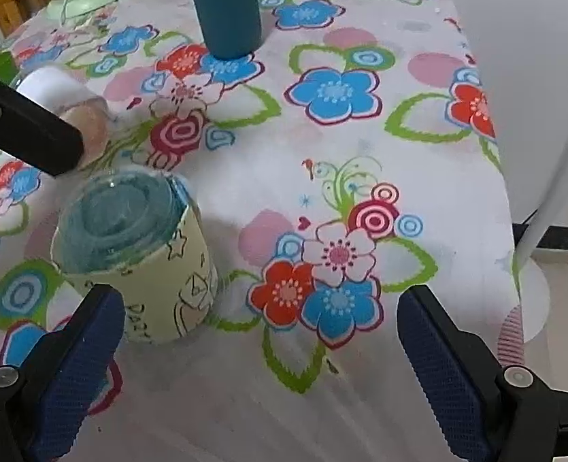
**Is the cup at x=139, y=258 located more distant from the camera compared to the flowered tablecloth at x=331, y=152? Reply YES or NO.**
NO

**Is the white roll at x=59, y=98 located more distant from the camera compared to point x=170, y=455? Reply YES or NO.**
YES

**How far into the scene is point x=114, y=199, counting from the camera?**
17.3cm

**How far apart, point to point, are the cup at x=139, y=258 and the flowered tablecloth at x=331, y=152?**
16.6cm

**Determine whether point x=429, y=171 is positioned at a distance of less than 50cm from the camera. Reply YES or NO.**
YES

